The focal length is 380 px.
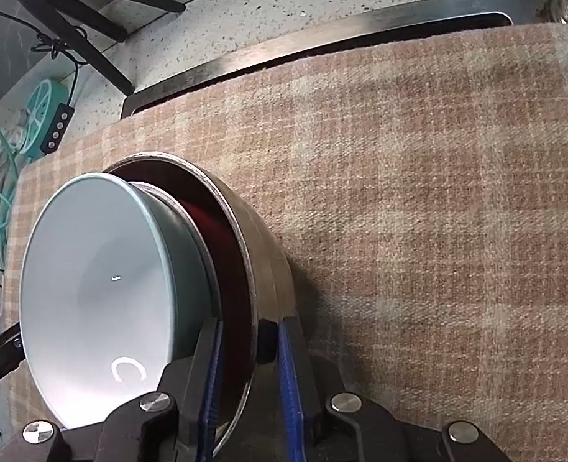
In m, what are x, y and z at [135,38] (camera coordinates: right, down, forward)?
(-0.169, -0.225, 0.384)

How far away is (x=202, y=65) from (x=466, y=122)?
23.2cm

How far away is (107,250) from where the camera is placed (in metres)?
0.158

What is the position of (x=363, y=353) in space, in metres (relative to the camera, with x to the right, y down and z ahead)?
(0.037, 0.056, 0.169)

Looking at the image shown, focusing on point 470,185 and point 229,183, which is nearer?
point 470,185

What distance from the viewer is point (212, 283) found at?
12.7cm

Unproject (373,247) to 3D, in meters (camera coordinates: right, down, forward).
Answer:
(0.041, 0.007, 0.175)

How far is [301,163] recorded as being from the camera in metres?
0.201

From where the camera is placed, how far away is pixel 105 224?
155 mm

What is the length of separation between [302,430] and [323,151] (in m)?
0.149

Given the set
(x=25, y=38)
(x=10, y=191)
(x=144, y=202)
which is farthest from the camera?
(x=10, y=191)

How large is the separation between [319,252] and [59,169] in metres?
0.309

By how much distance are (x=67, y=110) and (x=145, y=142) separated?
0.241m

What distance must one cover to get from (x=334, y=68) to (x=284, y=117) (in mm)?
41

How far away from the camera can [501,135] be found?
150 millimetres

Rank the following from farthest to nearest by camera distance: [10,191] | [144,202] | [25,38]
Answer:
[10,191] > [25,38] > [144,202]

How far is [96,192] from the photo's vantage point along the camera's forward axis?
148 mm

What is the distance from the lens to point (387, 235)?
17.2 cm

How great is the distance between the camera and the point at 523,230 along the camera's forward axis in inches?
5.54

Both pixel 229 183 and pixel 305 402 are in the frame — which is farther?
pixel 229 183

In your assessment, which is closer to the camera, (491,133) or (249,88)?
(491,133)

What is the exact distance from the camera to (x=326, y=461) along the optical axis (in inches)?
2.68

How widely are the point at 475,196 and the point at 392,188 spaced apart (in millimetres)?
40
